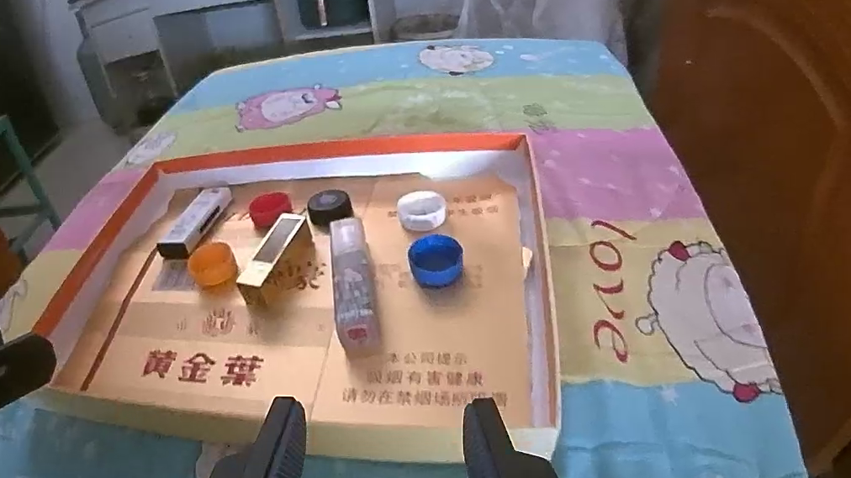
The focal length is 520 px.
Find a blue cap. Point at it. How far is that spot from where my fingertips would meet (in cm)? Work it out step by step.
Where the fingertips would meet: at (392, 420), depth ≈ 12.9 cm
Blue cap: at (432, 257), depth ≈ 29.2 cm
Forward = object depth − fingertip depth = 29.2 − 12.9 = 16.3 cm
Right of the fingertips ≈ 2.4 cm
Down from the fingertips ≈ -4.8 cm
Straight-line distance = √(forward² + right² + down²) = √(16.3² + 2.4² + (-4.8)²) = 17.2 cm
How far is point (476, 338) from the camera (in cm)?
26.0
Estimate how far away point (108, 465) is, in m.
0.231
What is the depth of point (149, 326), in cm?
29.8
